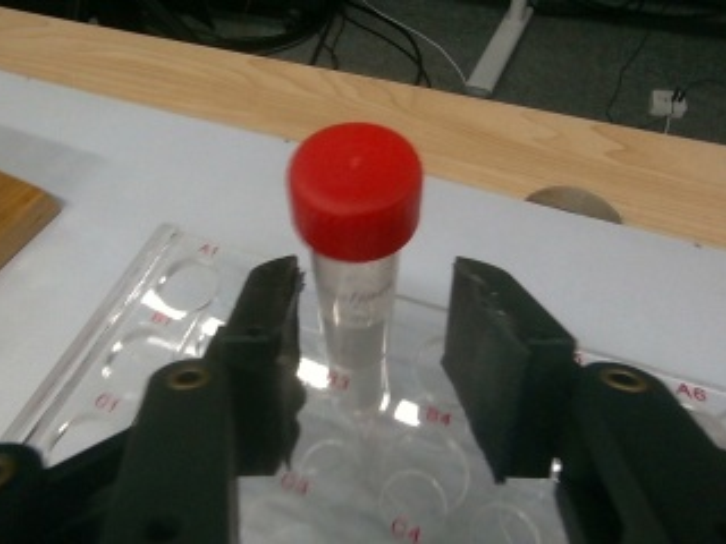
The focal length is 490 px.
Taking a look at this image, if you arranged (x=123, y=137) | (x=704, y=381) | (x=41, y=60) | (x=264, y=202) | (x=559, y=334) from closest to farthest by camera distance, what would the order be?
1. (x=559, y=334)
2. (x=704, y=381)
3. (x=264, y=202)
4. (x=123, y=137)
5. (x=41, y=60)

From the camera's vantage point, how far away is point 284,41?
1447mm

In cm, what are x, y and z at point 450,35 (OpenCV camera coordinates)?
(25.3, -69.7, 146.4)

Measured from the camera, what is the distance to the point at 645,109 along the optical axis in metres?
1.233

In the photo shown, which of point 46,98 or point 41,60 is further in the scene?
point 41,60

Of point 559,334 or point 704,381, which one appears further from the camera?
point 704,381

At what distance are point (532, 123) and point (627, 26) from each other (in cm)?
145.3

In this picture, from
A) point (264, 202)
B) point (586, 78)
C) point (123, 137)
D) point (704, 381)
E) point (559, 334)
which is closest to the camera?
point (559, 334)

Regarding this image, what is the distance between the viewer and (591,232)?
0.747ft

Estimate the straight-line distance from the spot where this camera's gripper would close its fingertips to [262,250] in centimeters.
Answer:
12.4

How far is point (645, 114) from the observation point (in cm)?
122.2

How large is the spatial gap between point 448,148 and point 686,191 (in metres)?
0.124

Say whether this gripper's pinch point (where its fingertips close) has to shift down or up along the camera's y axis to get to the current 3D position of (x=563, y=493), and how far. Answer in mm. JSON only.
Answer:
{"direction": "down", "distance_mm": 25}

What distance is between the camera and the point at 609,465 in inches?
2.28

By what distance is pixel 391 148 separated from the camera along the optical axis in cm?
7.5

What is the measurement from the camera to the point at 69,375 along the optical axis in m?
0.192

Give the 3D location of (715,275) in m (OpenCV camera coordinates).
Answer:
(0.145, 0.001, 0.214)

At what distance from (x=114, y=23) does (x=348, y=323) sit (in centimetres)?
153.3

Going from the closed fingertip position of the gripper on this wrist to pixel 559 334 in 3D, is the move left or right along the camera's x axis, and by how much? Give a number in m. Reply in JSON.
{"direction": "right", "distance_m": 0.028}

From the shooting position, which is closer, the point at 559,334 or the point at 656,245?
the point at 559,334

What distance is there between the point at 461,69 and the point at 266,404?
56.65 inches

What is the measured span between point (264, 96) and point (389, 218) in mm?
288

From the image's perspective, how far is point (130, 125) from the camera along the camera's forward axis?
11.13 inches

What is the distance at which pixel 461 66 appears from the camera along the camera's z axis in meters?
1.368

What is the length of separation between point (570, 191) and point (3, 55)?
43.2 cm

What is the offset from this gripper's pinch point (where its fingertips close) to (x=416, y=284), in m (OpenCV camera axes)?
(0.022, -0.001, 0.101)

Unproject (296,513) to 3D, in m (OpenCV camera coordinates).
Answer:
(-0.022, 0.080, 0.162)
